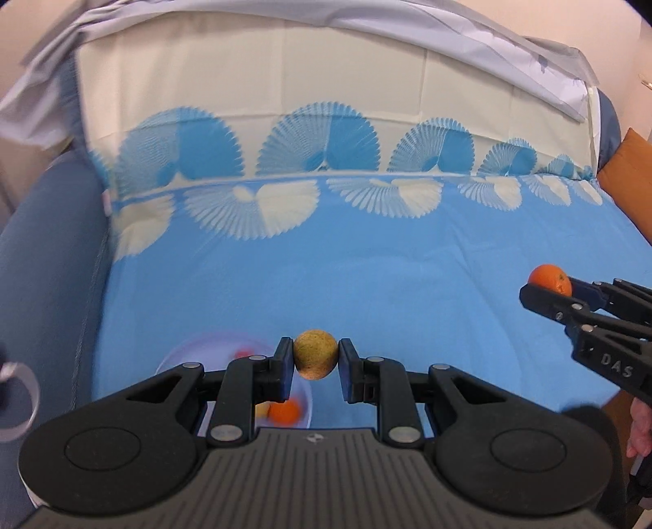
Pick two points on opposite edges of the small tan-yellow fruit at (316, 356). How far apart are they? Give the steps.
Physical span: about 2.4 cm
Endpoints: (316, 329), (316, 379)
Span in the image = 379 - 329 = 50 px
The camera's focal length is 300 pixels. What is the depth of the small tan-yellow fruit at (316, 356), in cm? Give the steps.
Distance = focal length * physical span / span in the image = 300 * 2.4 / 50 = 14.4 cm
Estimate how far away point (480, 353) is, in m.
0.396
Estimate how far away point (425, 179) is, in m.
0.693
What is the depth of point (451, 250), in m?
0.536
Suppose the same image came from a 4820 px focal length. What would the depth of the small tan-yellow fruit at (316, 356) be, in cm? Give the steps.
Distance = focal length * physical span / span in the image = 4820 * 2.4 / 50 = 231.4 cm
